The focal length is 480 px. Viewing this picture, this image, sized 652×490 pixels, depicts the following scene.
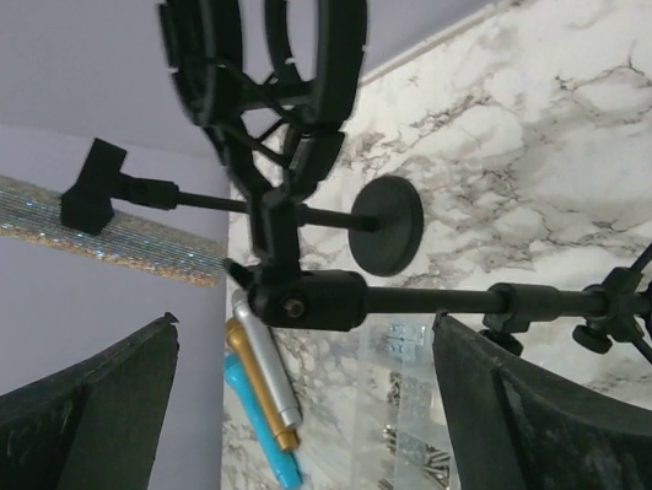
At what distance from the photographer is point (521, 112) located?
0.404m

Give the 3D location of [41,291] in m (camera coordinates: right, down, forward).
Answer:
(-0.460, 0.075, 0.768)

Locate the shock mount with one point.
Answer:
(262, 49)

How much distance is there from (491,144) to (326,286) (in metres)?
0.321

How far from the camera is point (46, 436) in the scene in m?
0.077

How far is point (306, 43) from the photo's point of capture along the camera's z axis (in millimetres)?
535

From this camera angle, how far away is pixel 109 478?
99mm

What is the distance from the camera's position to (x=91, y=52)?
551mm

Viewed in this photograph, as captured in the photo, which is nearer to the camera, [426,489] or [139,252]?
[139,252]

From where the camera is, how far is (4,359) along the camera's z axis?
28.84 inches

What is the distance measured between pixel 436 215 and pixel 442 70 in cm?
14.5

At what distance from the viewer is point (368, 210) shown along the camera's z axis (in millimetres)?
531

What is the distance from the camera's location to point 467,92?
1.491ft

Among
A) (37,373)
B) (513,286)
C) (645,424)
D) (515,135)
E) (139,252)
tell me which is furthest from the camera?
(37,373)

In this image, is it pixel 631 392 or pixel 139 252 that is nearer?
pixel 631 392

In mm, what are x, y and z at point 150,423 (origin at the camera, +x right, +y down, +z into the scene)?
(-45, 46, 123)

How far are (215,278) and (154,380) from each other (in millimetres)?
268

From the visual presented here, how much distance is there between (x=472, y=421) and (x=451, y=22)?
1.518 ft
